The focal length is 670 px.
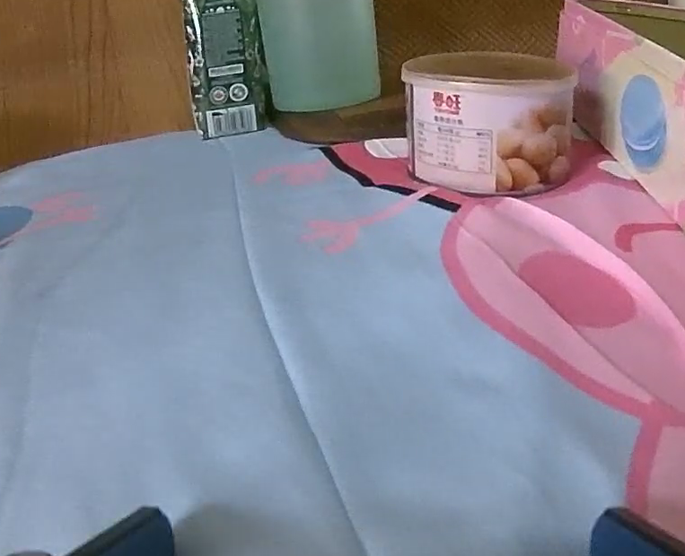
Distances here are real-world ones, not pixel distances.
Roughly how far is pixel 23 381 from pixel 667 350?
209 mm

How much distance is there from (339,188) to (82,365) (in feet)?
0.507

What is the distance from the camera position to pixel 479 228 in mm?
260

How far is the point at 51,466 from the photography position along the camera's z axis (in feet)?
0.553

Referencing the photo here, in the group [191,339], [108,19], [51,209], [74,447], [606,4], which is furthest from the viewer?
[108,19]

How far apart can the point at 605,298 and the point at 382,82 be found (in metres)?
0.314

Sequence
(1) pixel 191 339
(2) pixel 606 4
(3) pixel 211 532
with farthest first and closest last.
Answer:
(2) pixel 606 4 → (1) pixel 191 339 → (3) pixel 211 532

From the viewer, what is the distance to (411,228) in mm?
268

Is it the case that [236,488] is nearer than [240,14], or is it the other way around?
[236,488]

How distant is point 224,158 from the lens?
0.380 m

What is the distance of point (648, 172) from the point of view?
0.959ft

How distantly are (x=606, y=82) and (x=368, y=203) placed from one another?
0.151 meters

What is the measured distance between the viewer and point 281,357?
8.09 inches

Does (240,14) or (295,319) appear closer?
(295,319)

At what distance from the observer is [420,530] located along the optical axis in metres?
0.144

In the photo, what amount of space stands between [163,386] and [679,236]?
21.0cm

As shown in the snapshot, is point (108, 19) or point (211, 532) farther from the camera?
point (108, 19)

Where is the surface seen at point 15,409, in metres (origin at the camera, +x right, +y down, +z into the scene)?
(-0.104, 0.039, 0.191)

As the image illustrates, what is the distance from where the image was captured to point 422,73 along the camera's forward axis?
0.987ft

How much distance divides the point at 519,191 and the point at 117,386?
0.643 feet

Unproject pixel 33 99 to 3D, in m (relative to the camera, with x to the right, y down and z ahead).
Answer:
(-0.230, -0.138, 0.450)

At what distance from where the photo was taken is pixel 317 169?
34.6cm

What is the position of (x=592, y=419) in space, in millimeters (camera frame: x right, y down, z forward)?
(67, 37, 169)
